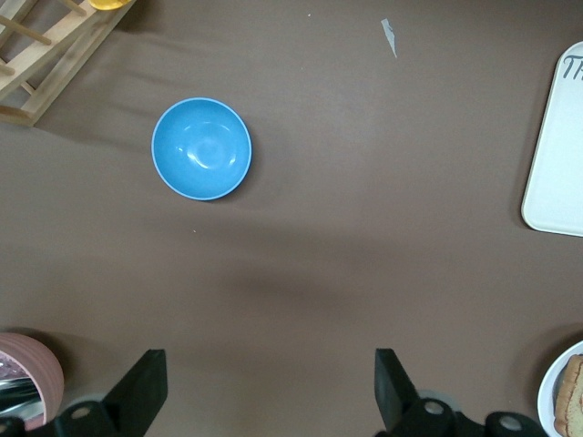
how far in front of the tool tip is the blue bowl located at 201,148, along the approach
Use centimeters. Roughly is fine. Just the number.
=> 36
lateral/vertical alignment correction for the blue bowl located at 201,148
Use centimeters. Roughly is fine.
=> left by 12, up by 14
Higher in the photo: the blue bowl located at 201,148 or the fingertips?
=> the blue bowl located at 201,148
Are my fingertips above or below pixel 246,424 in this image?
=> above
